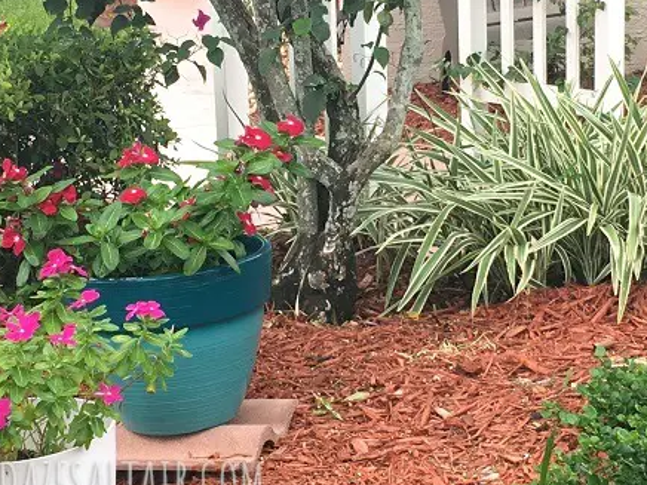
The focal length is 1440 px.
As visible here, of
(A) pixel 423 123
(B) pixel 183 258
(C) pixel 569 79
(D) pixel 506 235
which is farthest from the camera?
(A) pixel 423 123

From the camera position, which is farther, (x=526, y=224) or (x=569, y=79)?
(x=569, y=79)

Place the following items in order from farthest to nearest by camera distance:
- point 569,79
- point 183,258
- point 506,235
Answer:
point 569,79
point 506,235
point 183,258

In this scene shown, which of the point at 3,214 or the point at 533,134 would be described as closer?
the point at 3,214

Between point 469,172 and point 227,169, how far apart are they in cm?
133

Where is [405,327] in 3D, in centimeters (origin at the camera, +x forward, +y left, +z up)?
(394, -23, -23)

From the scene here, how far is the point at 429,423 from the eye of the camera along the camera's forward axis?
3.31m

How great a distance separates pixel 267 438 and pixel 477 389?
541 mm

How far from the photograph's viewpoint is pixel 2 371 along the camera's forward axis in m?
2.67

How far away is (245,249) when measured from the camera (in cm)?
331

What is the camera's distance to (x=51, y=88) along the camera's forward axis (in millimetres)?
4346

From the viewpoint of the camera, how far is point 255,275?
321 cm

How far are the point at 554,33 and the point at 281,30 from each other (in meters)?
3.24

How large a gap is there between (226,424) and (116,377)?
0.29 meters

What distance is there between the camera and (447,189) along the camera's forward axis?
428 cm

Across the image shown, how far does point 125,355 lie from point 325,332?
131 cm

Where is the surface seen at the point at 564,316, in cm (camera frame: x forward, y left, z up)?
(380, -64, -20)

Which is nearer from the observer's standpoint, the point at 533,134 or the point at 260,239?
the point at 260,239

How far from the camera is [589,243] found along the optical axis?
400cm

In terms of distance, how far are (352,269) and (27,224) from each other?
1198 mm

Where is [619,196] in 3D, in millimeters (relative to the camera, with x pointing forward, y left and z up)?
(4020, -833, 129)

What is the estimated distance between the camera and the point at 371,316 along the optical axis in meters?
4.09

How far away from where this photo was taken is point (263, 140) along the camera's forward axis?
3.22 meters
